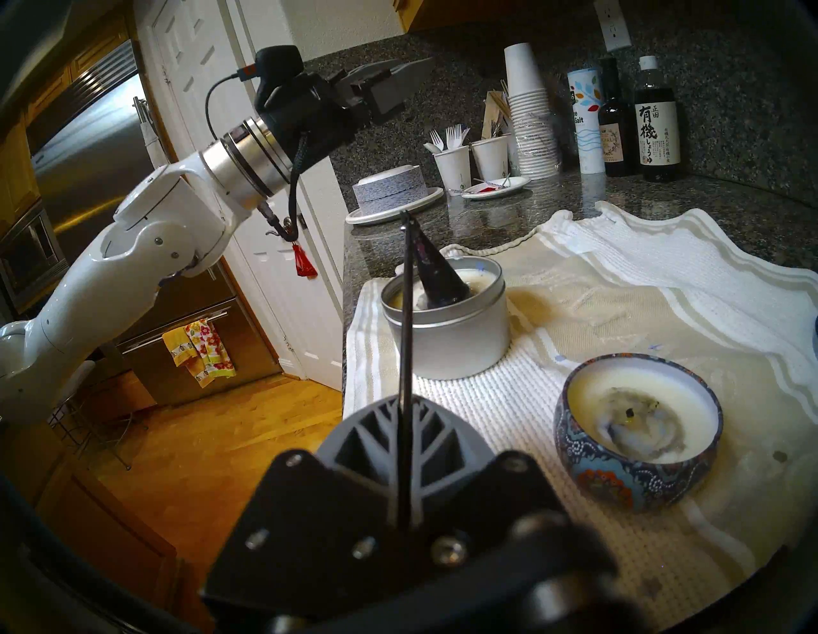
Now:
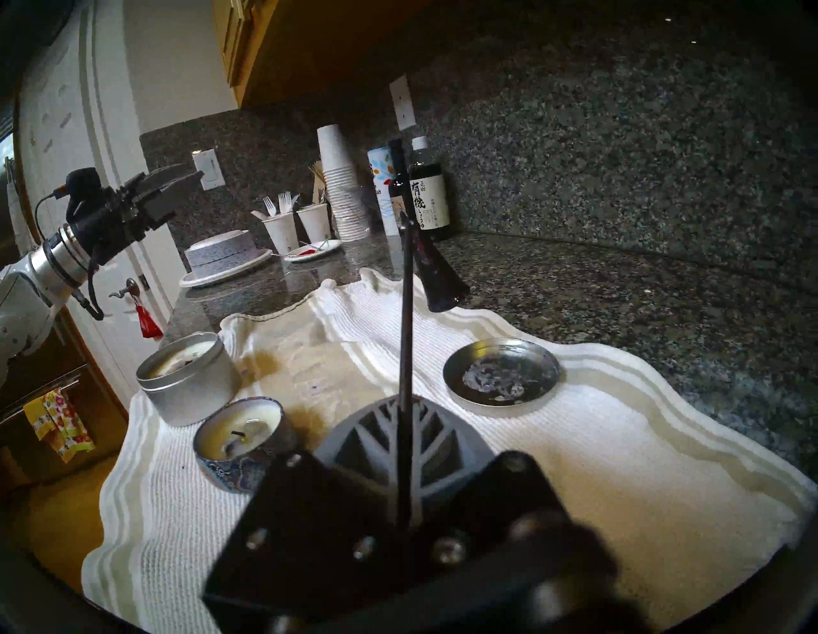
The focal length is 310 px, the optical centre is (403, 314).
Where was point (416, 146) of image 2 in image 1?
[644, 65]
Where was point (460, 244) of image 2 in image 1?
[701, 188]
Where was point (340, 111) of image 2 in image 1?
[522, 34]
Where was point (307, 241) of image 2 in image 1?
[481, 178]
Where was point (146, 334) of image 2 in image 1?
[301, 273]
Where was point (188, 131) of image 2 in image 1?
[351, 59]
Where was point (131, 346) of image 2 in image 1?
[283, 284]
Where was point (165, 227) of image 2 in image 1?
[328, 163]
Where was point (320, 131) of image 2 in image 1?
[508, 50]
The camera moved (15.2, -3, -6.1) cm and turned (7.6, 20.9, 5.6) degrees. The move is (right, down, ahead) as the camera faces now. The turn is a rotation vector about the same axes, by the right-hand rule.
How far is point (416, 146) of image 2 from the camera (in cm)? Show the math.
Same point in image 1: (644, 65)
Lens distortion: too large to triangulate
Estimated depth: about 58.4 cm
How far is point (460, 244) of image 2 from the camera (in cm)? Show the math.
Same point in image 1: (701, 188)
Lens distortion: too large to triangulate
Estimated depth: about 59.5 cm
